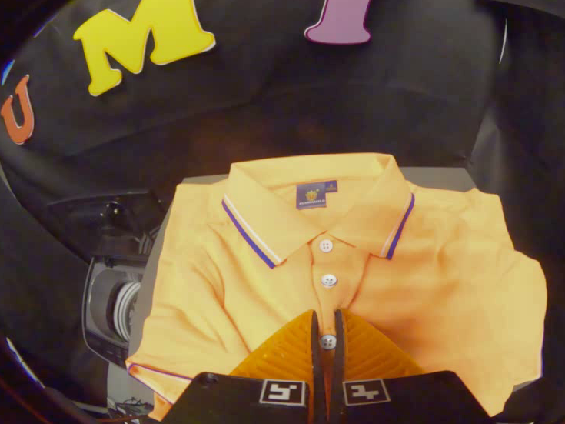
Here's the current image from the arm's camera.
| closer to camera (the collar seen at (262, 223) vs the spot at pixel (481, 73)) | the collar seen at (262, 223) |
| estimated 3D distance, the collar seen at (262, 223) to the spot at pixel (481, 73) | 628 mm |
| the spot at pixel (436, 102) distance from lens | 460 mm |
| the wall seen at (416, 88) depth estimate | 448 mm |
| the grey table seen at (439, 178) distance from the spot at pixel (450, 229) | 109 mm |
